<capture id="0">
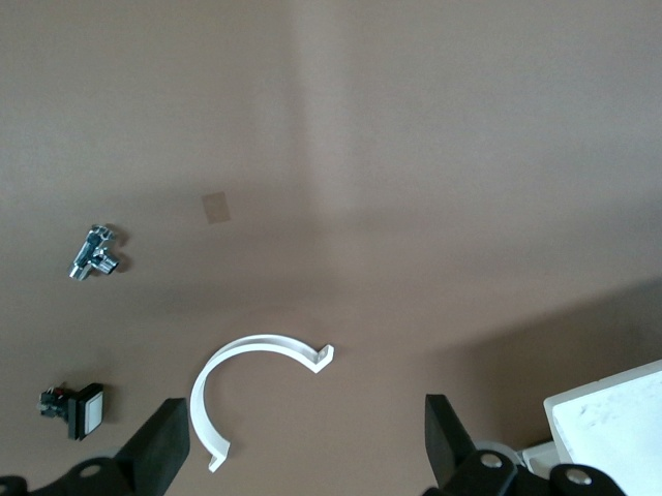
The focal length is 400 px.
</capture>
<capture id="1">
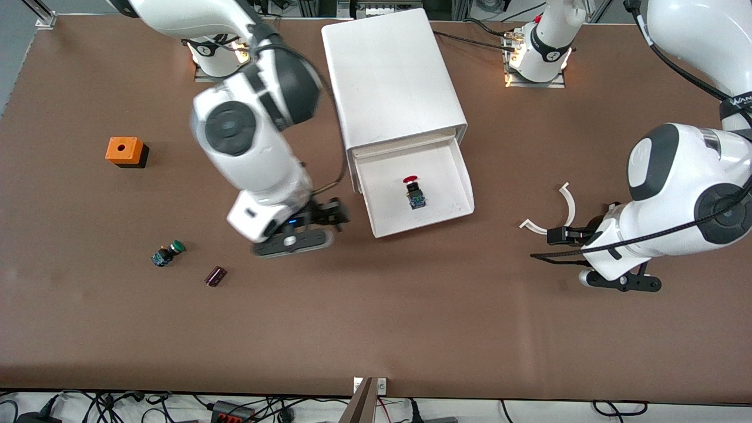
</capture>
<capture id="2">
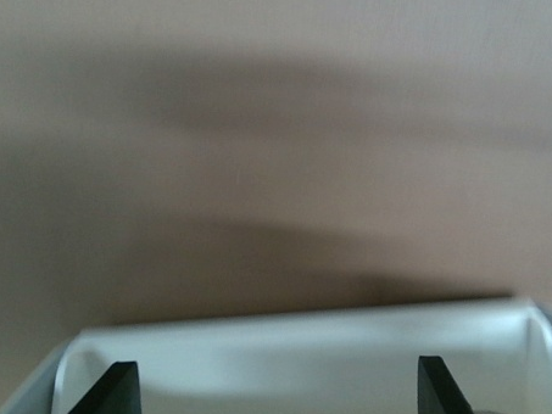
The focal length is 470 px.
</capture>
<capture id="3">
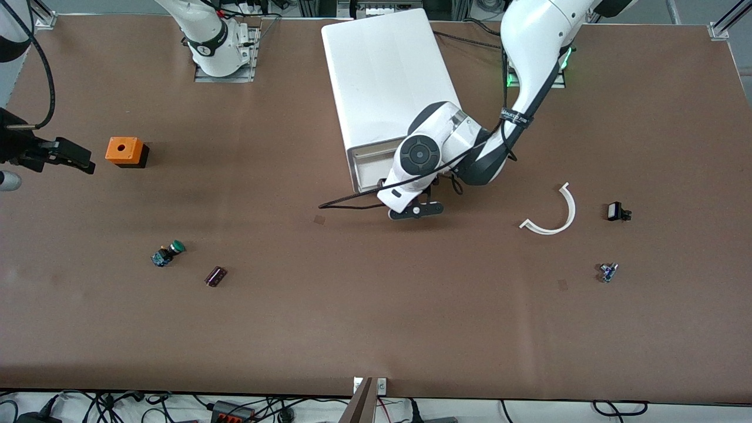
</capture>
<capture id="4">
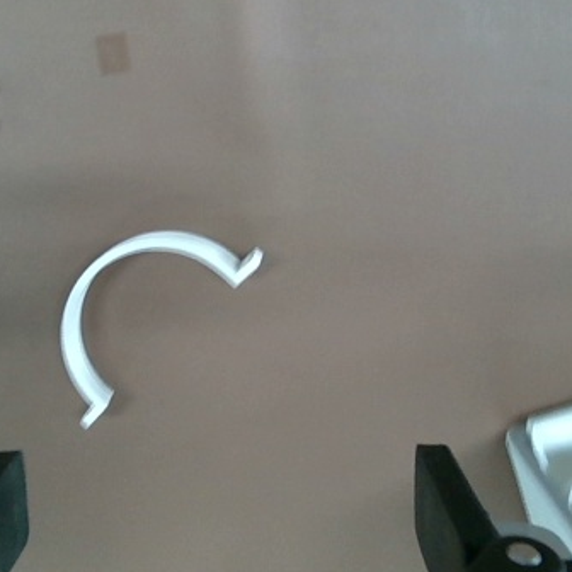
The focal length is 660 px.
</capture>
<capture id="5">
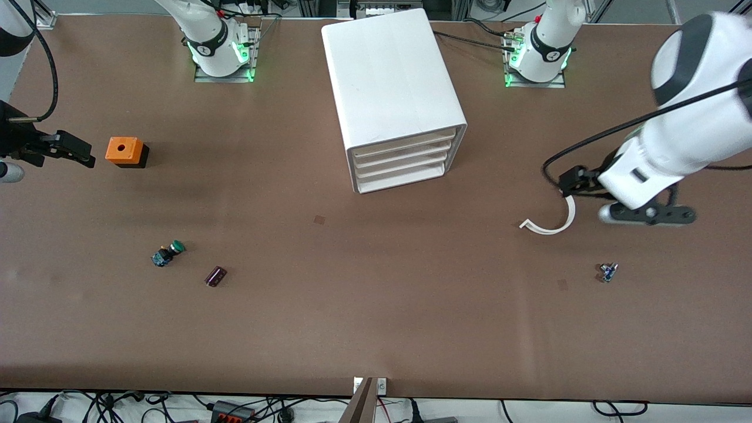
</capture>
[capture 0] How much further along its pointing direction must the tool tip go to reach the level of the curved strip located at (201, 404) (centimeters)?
27.1 cm
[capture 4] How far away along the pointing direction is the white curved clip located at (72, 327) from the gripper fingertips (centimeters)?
36.1 cm
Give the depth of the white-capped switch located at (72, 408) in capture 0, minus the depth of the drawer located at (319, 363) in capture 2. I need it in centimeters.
17.2 cm
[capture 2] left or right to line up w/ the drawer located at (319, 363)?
right
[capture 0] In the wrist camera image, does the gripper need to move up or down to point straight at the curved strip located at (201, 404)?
down
